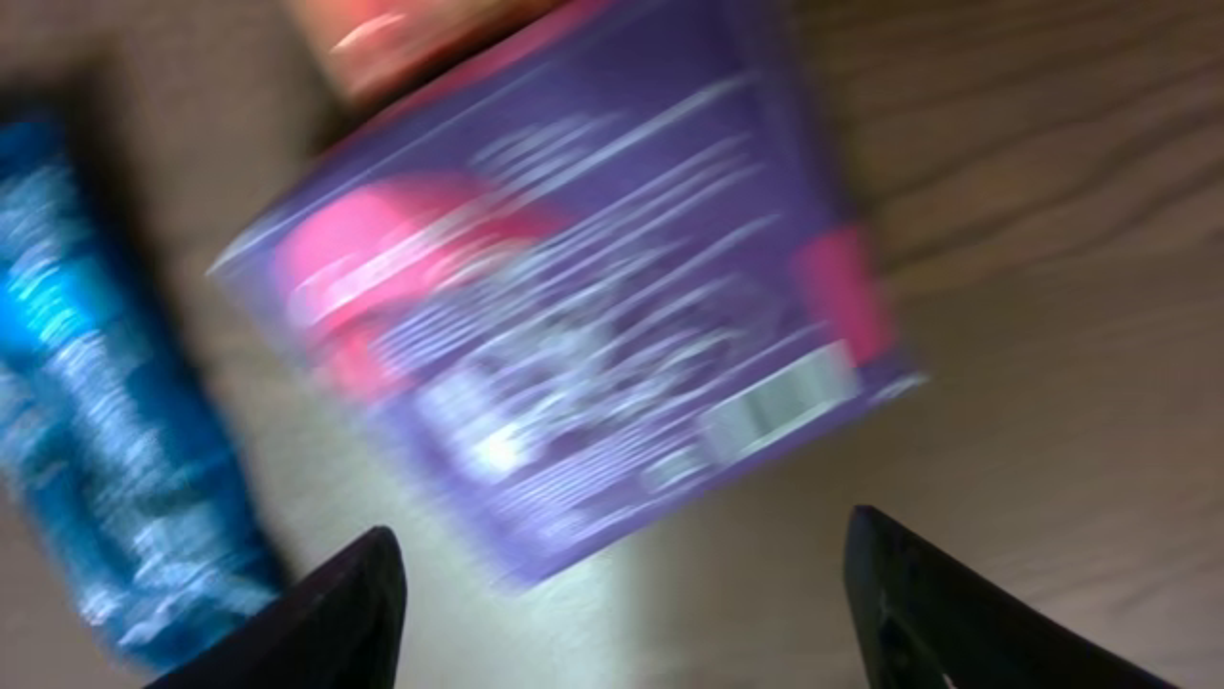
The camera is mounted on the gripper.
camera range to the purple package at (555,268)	135 millimeters
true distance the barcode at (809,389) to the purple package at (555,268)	70 millimeters
